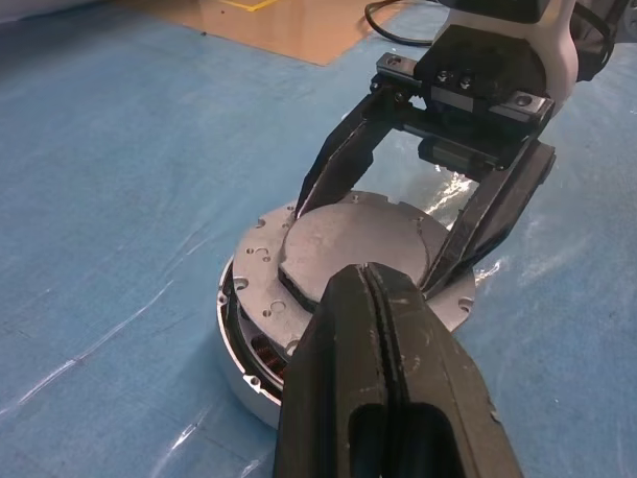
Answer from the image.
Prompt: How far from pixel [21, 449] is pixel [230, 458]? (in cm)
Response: 7.8

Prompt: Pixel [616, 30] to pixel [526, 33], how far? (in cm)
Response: 5.8

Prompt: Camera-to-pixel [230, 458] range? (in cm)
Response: 15.3

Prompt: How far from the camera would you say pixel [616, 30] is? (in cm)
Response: 17.7

